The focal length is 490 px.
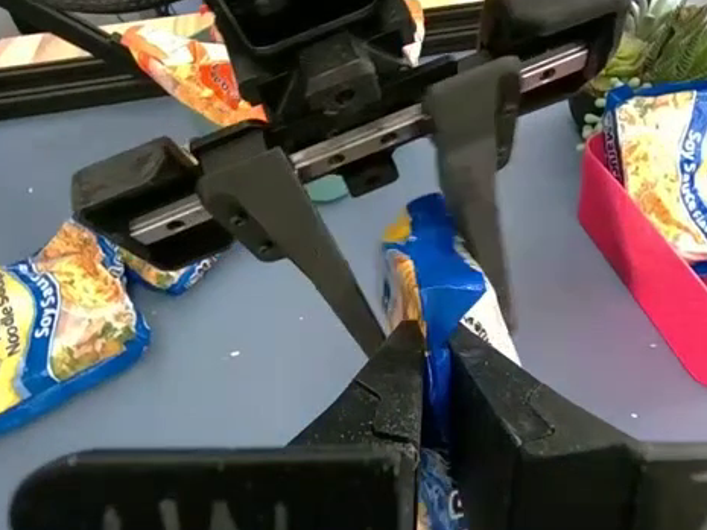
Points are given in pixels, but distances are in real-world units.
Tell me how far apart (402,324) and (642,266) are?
0.269m

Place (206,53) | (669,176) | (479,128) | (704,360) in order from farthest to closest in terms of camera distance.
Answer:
(206,53), (669,176), (704,360), (479,128)

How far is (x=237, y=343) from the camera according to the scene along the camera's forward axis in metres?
0.340

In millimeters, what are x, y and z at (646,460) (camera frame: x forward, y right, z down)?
(35, 22, 14)

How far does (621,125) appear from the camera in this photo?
31.5 centimetres

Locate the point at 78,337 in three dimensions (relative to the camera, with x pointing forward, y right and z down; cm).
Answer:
(32.0, -16.8, 4.5)

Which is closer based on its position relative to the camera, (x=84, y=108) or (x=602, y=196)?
(x=602, y=196)

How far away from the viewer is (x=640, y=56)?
37.1 cm

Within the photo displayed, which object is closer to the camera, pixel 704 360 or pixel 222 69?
pixel 704 360

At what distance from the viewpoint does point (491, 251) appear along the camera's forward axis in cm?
14.2

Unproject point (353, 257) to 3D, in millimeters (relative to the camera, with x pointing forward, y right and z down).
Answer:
(376, 1, -6)

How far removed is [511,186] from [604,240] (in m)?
0.093

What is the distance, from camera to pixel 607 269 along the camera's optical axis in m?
0.346

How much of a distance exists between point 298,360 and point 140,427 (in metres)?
0.101

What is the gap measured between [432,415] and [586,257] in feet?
1.018

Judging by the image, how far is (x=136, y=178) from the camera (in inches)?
6.13

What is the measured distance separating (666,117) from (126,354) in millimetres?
382

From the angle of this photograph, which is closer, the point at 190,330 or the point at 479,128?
the point at 479,128

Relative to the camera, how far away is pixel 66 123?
1.722ft

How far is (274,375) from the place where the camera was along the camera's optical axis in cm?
32.2

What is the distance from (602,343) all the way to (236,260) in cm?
26.6

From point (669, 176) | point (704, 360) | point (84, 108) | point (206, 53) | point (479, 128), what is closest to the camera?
point (479, 128)

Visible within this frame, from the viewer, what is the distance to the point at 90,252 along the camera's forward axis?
0.360m
